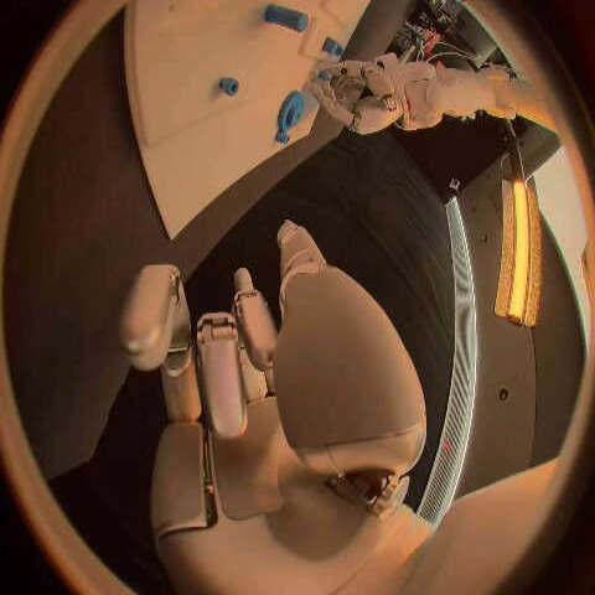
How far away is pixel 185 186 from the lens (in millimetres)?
155

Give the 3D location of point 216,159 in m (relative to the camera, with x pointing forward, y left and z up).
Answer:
(0.173, 0.098, 0.139)

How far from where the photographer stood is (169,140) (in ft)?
0.323

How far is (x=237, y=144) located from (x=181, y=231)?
125 mm

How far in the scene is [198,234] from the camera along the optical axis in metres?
0.242

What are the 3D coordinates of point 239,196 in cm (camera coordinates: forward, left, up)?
(29.0, 10.3, 15.2)

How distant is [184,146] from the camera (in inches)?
4.69

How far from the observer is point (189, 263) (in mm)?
259

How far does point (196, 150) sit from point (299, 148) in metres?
0.344

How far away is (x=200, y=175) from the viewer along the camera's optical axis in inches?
6.55

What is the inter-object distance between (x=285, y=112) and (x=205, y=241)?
22.5 cm

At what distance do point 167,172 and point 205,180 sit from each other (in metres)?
0.063

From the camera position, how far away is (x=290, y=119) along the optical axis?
0.228 meters

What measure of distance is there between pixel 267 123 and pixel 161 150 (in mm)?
173

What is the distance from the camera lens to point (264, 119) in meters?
0.196

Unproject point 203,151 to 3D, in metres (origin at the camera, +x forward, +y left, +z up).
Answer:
(0.147, 0.102, 0.131)

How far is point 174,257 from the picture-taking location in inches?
8.33

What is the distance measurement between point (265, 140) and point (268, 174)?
0.328 ft
